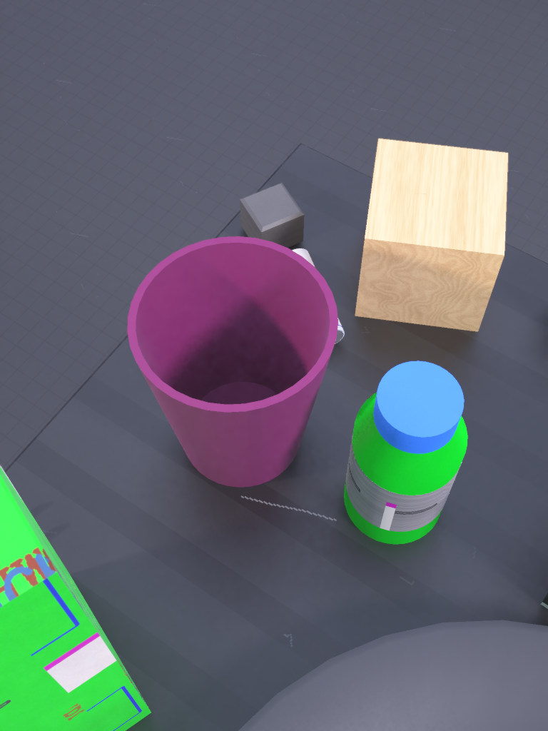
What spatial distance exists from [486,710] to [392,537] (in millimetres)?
75

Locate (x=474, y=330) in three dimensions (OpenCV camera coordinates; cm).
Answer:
(9.6, -1.7, 42.9)

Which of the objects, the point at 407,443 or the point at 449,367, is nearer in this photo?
the point at 407,443

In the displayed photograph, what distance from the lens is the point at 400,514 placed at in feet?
1.140

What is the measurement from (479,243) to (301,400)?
117mm

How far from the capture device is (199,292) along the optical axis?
36.0cm

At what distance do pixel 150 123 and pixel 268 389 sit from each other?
1.230m

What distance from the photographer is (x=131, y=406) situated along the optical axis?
0.410 m

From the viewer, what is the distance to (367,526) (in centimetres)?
37.1

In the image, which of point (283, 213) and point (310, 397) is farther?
point (283, 213)

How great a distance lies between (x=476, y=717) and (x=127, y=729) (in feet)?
0.425

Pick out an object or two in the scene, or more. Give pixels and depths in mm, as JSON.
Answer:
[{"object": "bottle", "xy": [405, 452], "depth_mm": 316}, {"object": "cup", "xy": [235, 352], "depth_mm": 395}]

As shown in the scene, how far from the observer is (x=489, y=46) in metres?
1.641

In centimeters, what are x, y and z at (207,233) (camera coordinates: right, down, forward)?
(-10.5, -20.7, 142.1)

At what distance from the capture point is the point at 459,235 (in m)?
0.385

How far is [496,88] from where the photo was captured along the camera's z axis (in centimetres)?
158.5

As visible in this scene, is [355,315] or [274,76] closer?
[355,315]

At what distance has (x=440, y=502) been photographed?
1.153 feet
